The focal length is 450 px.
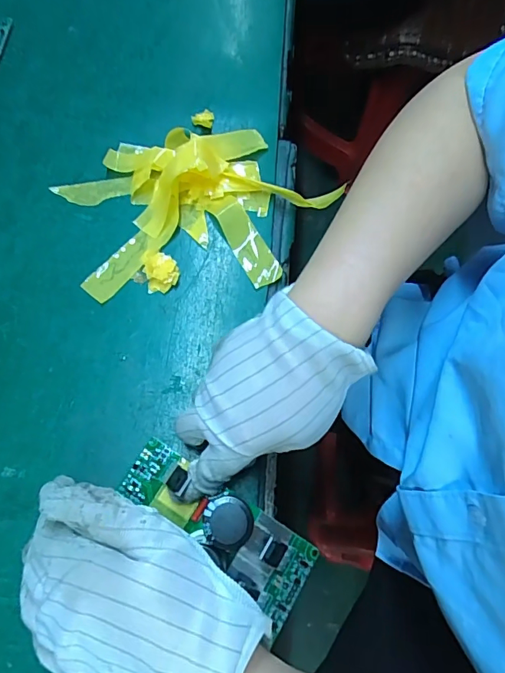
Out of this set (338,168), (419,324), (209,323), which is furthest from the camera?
(338,168)

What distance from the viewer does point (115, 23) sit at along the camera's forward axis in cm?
45.9

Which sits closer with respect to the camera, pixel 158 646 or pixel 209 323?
pixel 158 646

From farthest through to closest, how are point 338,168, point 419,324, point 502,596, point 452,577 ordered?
1. point 338,168
2. point 419,324
3. point 452,577
4. point 502,596

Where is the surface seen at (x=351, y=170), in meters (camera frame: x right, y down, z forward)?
(0.262, -0.443, 1.193)

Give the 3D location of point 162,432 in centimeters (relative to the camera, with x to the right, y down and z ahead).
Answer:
(-6.7, 7.0, 33.8)

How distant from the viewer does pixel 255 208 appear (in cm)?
40.3

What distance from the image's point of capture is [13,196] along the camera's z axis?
402 millimetres

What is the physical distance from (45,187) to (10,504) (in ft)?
0.872

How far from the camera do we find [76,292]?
0.370m

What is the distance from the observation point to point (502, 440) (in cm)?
23.8

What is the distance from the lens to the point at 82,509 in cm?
22.9

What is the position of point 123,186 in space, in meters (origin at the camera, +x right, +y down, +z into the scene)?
(-0.118, -0.137, 0.403)

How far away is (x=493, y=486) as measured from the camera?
25.8 cm

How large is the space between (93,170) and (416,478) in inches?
14.41

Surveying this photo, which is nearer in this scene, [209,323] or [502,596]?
[502,596]

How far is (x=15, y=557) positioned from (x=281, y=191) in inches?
13.41

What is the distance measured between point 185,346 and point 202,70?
312mm

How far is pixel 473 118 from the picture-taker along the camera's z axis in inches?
10.96

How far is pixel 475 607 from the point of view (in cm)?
27.8

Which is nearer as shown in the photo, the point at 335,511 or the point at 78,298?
the point at 78,298

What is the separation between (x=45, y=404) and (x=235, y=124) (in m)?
0.310

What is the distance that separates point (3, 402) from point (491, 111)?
15.00 inches
